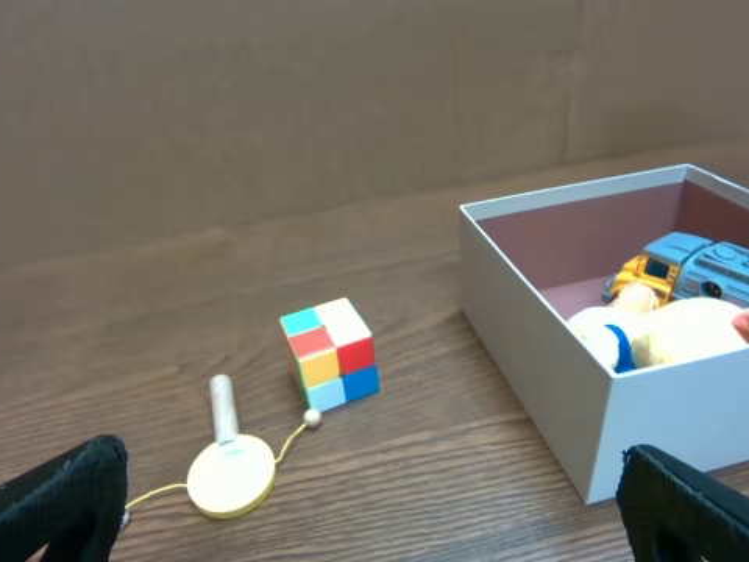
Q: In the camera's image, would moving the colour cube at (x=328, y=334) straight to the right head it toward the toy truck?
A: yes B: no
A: A
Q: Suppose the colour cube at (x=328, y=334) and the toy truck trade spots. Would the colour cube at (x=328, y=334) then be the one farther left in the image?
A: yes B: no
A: B
